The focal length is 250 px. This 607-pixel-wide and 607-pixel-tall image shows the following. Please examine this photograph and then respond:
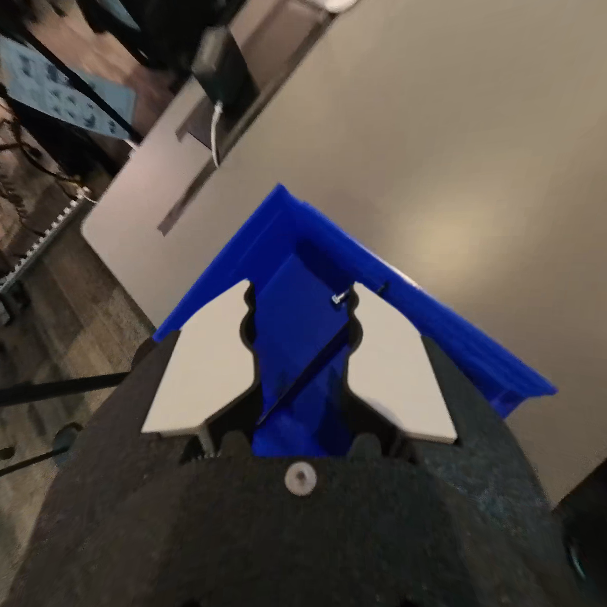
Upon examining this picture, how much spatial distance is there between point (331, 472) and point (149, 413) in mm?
47

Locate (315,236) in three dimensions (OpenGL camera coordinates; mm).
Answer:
(14, 79, -302)

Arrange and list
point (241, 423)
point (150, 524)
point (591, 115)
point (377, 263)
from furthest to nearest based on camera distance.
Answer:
point (591, 115) > point (377, 263) > point (241, 423) > point (150, 524)

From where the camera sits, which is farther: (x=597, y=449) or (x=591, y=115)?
(x=591, y=115)

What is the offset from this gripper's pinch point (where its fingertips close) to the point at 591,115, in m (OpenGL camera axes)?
(0.311, 0.193, -0.131)

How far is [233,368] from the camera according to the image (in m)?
0.077

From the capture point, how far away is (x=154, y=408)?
6.5 cm

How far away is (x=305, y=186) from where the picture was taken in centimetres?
36.2

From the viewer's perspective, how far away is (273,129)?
390mm

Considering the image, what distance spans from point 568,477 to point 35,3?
4007 millimetres

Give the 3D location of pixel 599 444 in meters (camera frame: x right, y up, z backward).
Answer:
(0.277, -0.132, -0.238)

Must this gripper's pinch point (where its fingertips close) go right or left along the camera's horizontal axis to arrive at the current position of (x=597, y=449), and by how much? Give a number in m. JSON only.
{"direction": "right", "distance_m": 0.276}

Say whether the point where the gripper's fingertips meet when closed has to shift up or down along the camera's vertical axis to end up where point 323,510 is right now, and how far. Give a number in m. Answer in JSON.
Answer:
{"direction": "down", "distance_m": 0.047}

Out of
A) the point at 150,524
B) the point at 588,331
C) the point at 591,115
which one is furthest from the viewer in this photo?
the point at 591,115

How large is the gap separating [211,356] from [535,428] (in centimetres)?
33.0

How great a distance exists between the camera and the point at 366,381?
7.4cm

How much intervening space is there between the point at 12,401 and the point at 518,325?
1144 millimetres

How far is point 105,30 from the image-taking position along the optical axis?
0.961 meters

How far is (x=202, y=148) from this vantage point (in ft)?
1.394

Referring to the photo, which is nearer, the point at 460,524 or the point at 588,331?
the point at 460,524

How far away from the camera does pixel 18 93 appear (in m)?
1.089

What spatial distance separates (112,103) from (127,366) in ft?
4.244

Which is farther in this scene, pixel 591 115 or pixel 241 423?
pixel 591 115

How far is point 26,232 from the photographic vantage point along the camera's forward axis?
5.689ft

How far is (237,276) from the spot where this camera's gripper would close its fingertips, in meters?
0.177

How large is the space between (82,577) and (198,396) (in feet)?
0.114

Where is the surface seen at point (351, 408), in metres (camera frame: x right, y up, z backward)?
(0.013, -0.030, -0.072)
